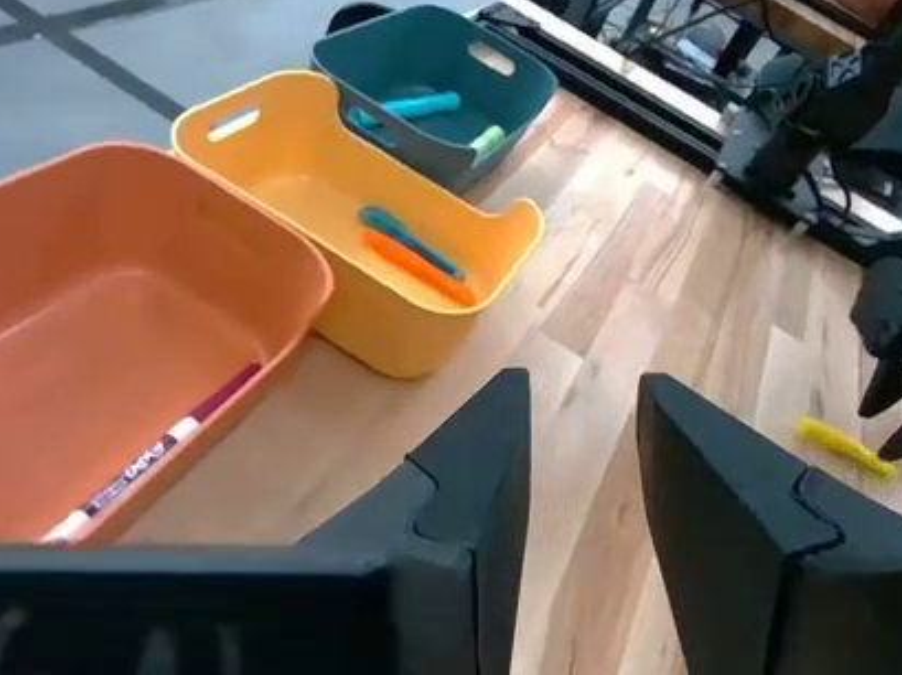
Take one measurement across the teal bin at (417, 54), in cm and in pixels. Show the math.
Actual size ≈ 18.3 cm
Edges: (342, 31), (516, 140)
Size in the image = √((516 − 342)² + (140 − 31)²) = 205 px
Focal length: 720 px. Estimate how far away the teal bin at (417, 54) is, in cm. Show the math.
Distance = focal length × actual size ÷ size in the image = 720 × 18.3 ÷ 205 = 64.3 cm
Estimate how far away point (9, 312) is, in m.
0.35
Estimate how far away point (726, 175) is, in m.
0.79
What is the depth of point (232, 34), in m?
2.23
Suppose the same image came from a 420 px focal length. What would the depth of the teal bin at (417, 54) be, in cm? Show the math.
Distance = focal length × actual size ÷ size in the image = 420 × 18.3 ÷ 205 = 37.5 cm
